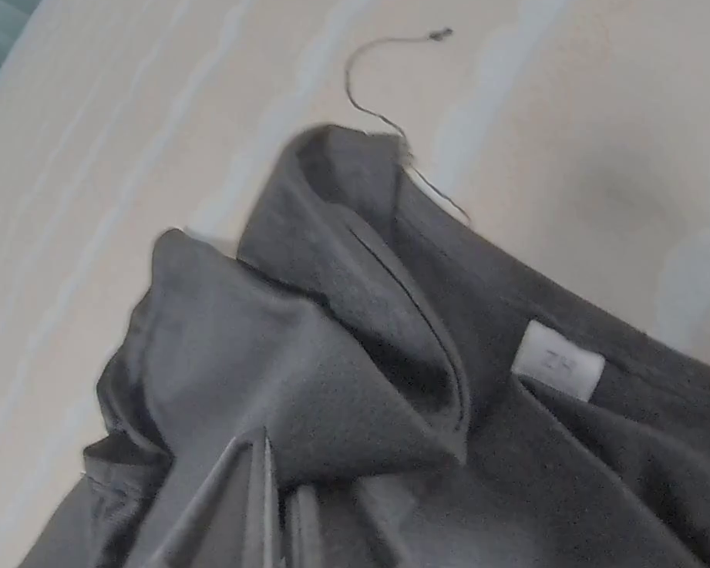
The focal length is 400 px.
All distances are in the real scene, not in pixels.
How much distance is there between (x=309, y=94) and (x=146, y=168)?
109 millimetres

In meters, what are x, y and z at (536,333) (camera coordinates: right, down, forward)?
(0.046, 0.013, 0.101)

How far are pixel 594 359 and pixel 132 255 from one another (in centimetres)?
19.9

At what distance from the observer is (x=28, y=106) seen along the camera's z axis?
379 millimetres

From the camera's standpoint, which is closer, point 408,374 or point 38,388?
point 408,374

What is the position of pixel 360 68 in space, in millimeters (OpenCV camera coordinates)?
(5, -82, 141)

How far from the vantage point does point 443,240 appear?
4.51 inches

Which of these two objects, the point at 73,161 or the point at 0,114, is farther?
the point at 0,114

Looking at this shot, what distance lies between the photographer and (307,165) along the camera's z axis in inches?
4.73

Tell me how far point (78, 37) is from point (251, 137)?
0.394 m

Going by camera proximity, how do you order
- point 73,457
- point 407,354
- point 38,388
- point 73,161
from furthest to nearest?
point 73,161
point 38,388
point 73,457
point 407,354

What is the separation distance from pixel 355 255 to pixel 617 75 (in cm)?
9.4

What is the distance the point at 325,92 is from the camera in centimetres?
14.7

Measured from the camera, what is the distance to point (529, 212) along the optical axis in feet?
0.356

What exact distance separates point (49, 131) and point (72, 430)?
298mm

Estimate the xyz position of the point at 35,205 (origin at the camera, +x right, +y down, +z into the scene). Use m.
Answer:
(-0.277, -0.062, 0.275)

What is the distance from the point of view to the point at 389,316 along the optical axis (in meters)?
0.100

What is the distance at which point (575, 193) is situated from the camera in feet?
0.340

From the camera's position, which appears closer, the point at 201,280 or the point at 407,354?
the point at 407,354

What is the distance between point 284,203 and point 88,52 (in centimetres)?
36.4

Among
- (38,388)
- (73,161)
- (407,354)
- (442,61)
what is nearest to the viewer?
(407,354)

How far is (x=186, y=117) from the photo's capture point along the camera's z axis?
187 mm

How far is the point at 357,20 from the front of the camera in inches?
5.73
